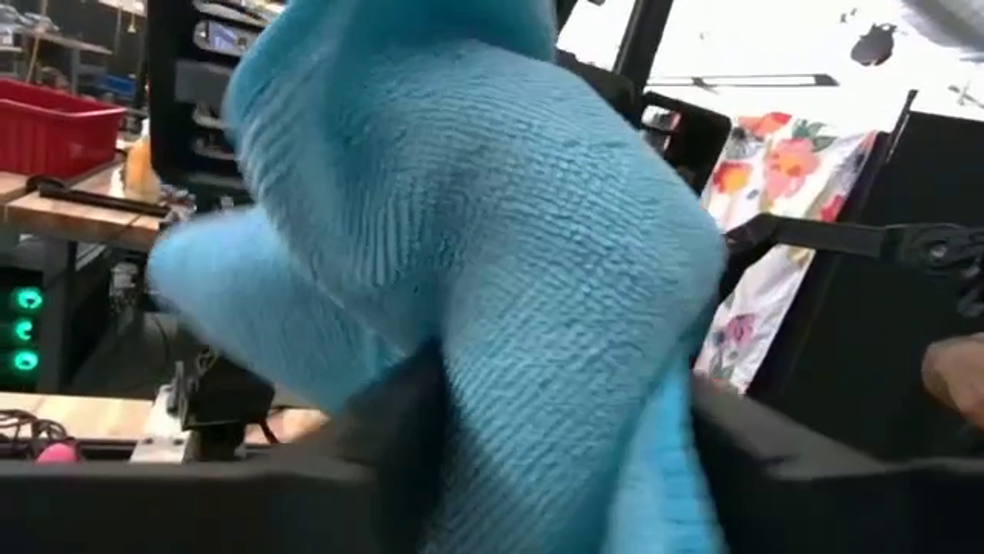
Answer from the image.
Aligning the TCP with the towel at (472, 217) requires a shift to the left.
